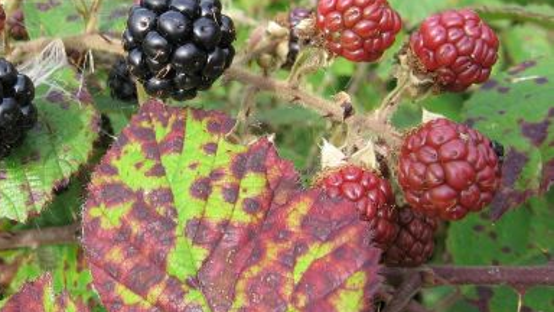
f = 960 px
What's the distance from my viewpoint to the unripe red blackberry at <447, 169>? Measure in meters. ~0.152m
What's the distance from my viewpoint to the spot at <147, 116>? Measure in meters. ~0.160m
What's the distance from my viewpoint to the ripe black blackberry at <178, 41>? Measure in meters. ~0.160m
